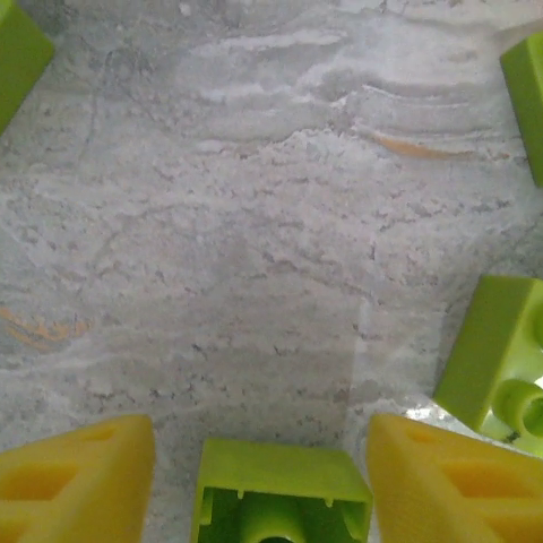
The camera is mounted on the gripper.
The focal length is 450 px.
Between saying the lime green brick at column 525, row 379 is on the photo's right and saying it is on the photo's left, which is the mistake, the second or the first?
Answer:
The second
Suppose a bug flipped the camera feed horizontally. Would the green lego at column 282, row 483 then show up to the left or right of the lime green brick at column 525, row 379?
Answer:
Right
